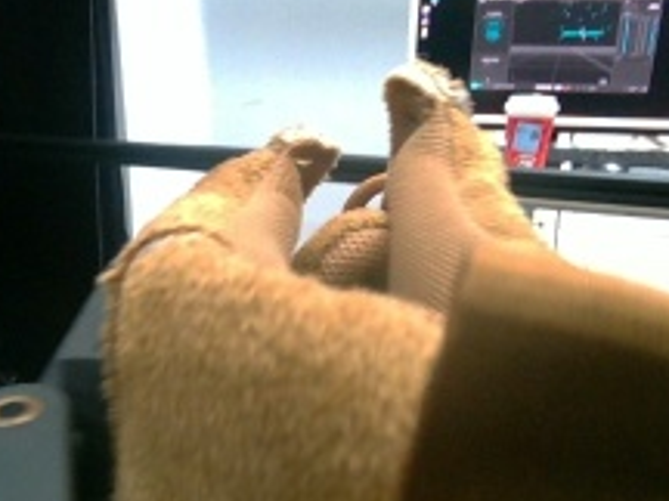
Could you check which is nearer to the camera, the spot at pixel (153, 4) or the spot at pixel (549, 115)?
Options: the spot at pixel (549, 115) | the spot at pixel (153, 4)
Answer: the spot at pixel (549, 115)
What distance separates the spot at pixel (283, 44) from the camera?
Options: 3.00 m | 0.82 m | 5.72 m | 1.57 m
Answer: 1.57 m
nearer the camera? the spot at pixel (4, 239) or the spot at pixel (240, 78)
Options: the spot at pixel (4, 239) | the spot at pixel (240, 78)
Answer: the spot at pixel (4, 239)
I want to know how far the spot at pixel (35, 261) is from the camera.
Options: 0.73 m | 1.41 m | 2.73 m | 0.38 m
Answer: 1.41 m
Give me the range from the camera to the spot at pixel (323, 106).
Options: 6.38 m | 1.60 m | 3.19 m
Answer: 1.60 m
